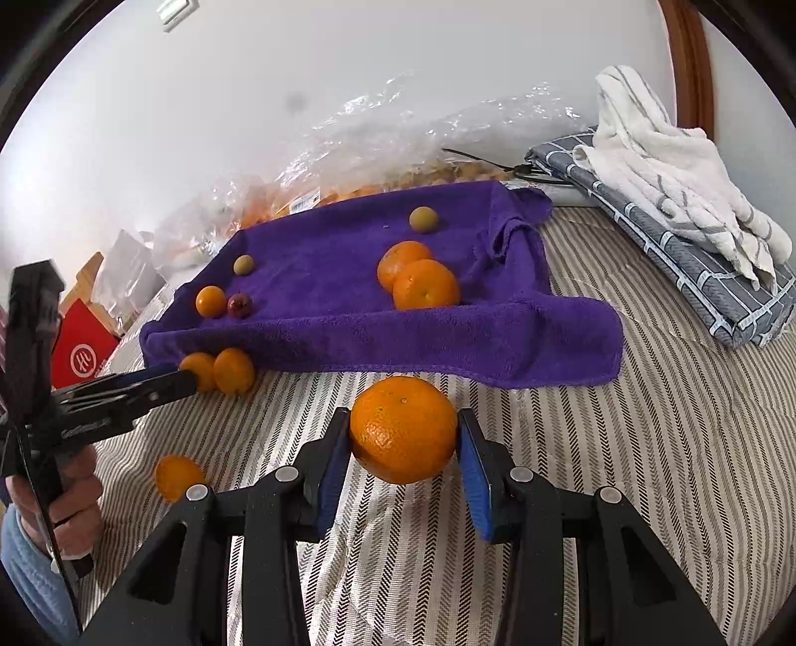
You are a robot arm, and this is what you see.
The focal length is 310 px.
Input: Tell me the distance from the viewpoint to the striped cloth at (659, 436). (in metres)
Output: about 0.106m
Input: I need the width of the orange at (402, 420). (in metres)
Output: about 0.038m
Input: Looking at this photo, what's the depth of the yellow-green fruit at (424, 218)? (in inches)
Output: about 10.7in
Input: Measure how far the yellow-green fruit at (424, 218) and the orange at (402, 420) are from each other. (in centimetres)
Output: about 22.2cm
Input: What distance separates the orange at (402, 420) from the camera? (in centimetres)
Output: about 10.1cm
